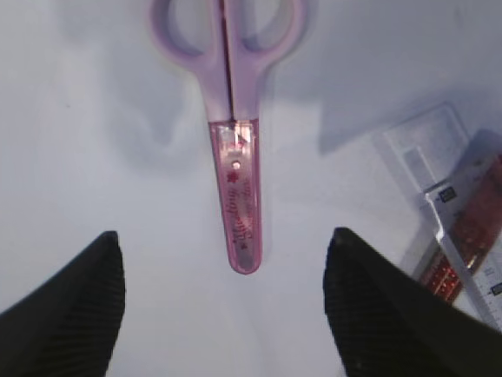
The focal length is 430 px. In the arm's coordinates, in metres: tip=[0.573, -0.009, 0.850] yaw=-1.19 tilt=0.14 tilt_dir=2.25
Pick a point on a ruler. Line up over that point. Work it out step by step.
Ruler: pixel (450, 199)
Where the gripper would land: (236, 163)
Offset right in the picture ≈ 0.075 m
Offset up in the picture ≈ -0.004 m
Picture right, in the arm's axes = (cos(yaw), sin(yaw)) = (cos(-1.19), sin(-1.19)) = (0.372, -0.928)
Picture up, in the arm's axes = (-sin(yaw), cos(yaw)) = (0.928, 0.372)
Move = offset right · picture right + offset up · picture up = 0.075 · (0.372, -0.928) + (-0.004) · (0.928, 0.372) = (0.024, -0.071) m
Target = tip + move = (0.573, -0.009) + (0.024, -0.071) = (0.597, -0.080) m
Length of the move = √(0.024² + (-0.071)²) = 0.075 m
Lined up before the move (within 0.02 m)? 0.075 ≥ 0.02, so no
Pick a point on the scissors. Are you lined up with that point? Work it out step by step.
Scissors: pixel (230, 100)
Where the gripper would land: (236, 163)
Offset right in the picture ≈ -0.002 m
Offset up in the picture ≈ 0.024 m
Picture right, in the arm's axes = (cos(yaw), sin(yaw)) = (cos(-1.19), sin(-1.19)) = (0.372, -0.928)
Picture up, in the arm's axes = (-sin(yaw), cos(yaw)) = (0.928, 0.372)
Move = offset right · picture right + offset up · picture up = -0.002 · (0.372, -0.928) + 0.024 · (0.928, 0.372) = (0.022, 0.011) m
Target = tip + move = (0.573, -0.009) + (0.022, 0.011) = (0.595, 0.002) m
Length of the move = √(0.022² + 0.011²) = 0.025 m
Lined up (within 0.02 m)? 0.025 ≥ 0.02, so no
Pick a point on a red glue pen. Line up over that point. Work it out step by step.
Red glue pen: pixel (445, 279)
Where the gripper would land: (236, 163)
Offset right in the picture ≈ 0.082 m
Offset up in the picture ≈ -0.042 m
Picture right, in the arm's axes = (cos(yaw), sin(yaw)) = (cos(-1.19), sin(-1.19)) = (0.372, -0.928)
Picture up, in the arm's axes = (-sin(yaw), cos(yaw)) = (0.928, 0.372)
Move = offset right · picture right + offset up · picture up = 0.082 · (0.372, -0.928) + (-0.042) · (0.928, 0.372) = (-0.008, -0.092) m
Target = tip + move = (0.573, -0.009) + (-0.008, -0.092) = (0.565, -0.101) m
Length of the move = √((-0.008)² + (-0.092)²) = 0.092 m
Lined up before the move (within 0.02 m)? 0.092 ≥ 0.02, so no
